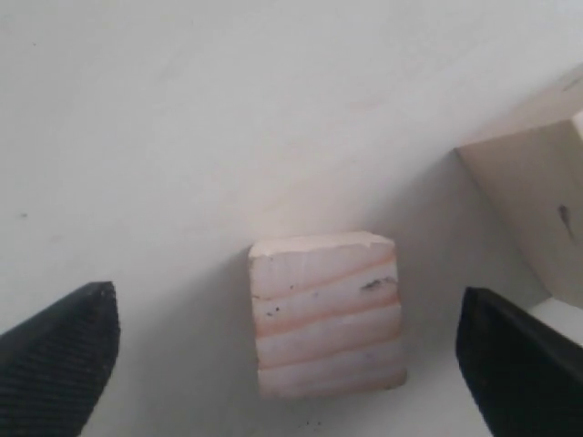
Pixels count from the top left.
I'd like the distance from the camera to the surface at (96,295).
approx. 10.5 centimetres
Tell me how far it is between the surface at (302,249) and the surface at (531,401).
approx. 7.8 centimetres
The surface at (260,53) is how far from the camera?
approx. 19.8 centimetres
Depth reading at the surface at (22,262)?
approx. 19.5 centimetres
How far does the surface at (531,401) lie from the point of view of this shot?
approx. 8.9 centimetres
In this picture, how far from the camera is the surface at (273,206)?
approx. 19.9 centimetres
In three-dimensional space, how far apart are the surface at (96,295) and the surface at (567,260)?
approx. 16.1 centimetres
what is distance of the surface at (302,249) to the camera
approx. 15.0 centimetres
